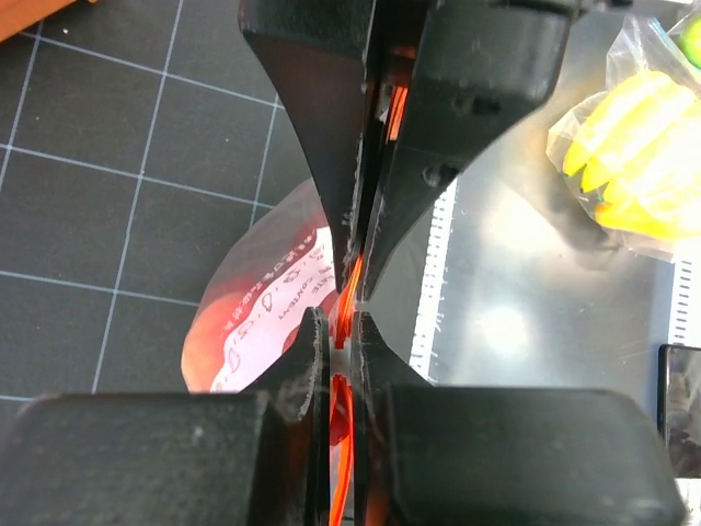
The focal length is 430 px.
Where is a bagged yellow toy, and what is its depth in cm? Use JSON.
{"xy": [624, 147], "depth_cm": 46.2}
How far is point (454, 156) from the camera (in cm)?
9.7
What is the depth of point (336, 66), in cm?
7.3
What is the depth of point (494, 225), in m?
0.501
